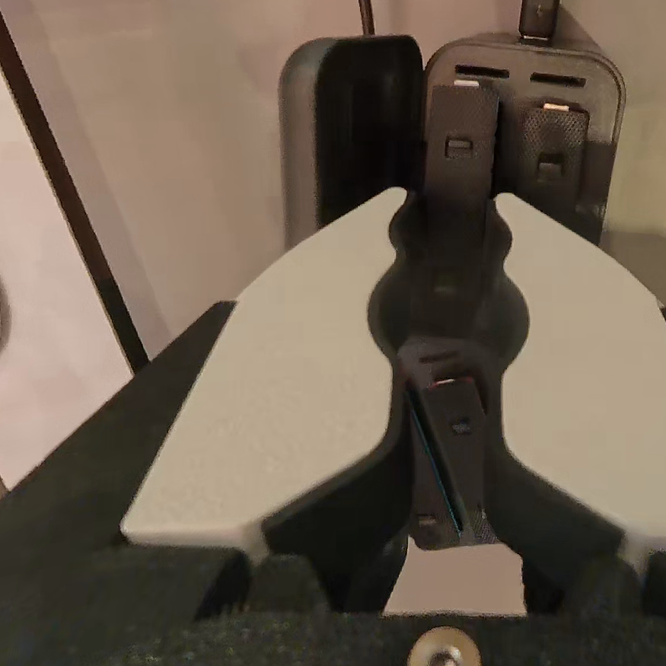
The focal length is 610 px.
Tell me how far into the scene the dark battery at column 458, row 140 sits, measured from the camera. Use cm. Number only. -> 13.1
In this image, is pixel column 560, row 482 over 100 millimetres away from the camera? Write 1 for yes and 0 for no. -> 0
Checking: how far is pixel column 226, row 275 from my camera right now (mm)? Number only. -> 246
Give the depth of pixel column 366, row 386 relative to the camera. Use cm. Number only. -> 8.2
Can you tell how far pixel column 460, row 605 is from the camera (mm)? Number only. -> 289
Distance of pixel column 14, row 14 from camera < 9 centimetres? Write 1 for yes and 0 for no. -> 0
